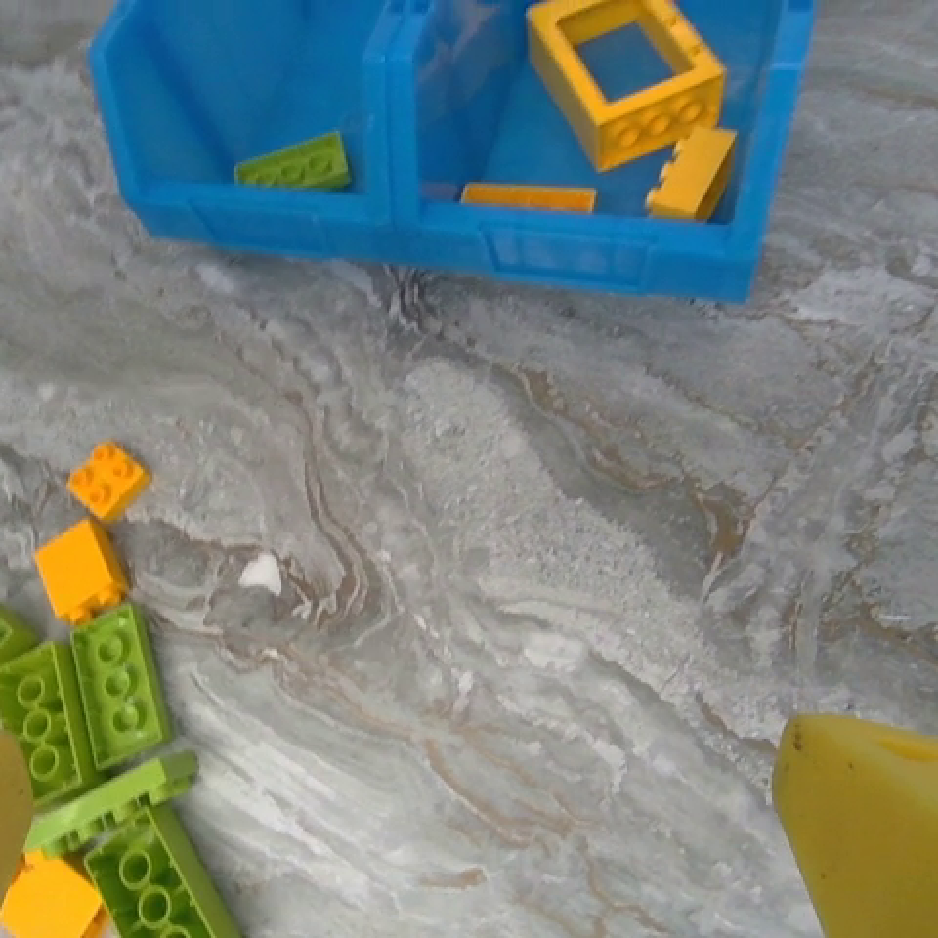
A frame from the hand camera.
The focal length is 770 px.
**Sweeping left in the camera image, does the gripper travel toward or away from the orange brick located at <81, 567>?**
Toward

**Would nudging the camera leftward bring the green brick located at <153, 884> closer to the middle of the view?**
Yes

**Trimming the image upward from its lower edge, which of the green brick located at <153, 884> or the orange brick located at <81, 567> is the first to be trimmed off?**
The green brick

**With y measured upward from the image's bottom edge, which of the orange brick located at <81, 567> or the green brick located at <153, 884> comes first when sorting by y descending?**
The orange brick

